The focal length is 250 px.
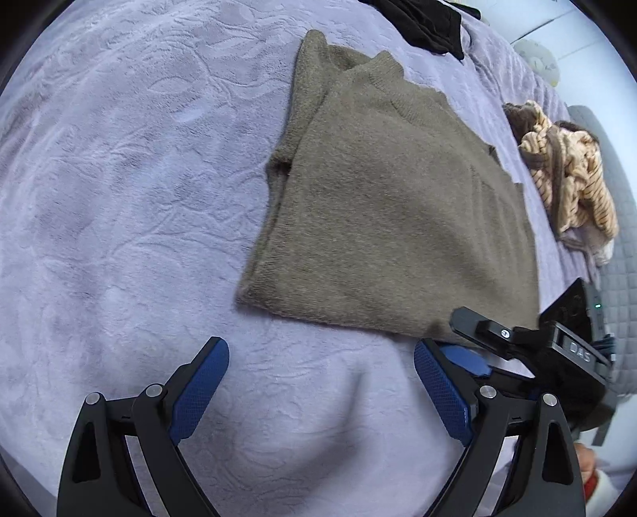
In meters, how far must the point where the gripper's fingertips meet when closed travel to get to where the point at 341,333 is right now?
0.019

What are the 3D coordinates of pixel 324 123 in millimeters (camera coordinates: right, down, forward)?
(4, -101, 147)

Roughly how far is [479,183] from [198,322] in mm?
319

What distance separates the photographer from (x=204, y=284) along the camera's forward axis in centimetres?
11.6

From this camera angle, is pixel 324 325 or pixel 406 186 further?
pixel 406 186

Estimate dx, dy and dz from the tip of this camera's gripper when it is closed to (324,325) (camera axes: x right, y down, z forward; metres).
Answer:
(0.003, -0.003, 0.009)

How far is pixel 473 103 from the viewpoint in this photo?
0.310 m

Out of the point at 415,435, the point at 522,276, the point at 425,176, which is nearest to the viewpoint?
the point at 415,435

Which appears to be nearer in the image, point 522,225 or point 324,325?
point 324,325

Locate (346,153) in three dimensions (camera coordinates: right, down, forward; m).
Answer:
(0.018, -0.080, 0.153)

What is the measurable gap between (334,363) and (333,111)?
0.172 metres

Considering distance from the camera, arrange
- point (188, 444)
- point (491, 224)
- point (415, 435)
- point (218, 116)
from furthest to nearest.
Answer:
1. point (491, 224)
2. point (415, 435)
3. point (218, 116)
4. point (188, 444)

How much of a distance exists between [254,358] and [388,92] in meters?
0.257

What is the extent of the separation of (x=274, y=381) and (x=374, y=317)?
0.071m

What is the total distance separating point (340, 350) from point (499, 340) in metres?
0.119

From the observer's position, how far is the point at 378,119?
177 millimetres

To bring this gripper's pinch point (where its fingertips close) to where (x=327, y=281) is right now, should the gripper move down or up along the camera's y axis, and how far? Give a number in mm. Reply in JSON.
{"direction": "up", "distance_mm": 29}

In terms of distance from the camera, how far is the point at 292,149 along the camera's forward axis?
136 millimetres

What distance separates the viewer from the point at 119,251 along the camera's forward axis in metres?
0.097

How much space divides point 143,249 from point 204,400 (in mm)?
81

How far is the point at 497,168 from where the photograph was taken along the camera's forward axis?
0.279 m

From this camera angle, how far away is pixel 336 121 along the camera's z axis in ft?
0.502

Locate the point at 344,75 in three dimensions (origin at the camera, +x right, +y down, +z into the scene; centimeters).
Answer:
(2.2, -17.5, 16.8)

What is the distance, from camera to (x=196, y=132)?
12.1 cm

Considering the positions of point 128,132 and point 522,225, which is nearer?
point 128,132

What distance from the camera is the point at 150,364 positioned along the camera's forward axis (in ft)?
0.317

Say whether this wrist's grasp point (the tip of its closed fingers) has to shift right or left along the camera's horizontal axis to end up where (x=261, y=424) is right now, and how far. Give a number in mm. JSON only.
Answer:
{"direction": "left", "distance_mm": 32}
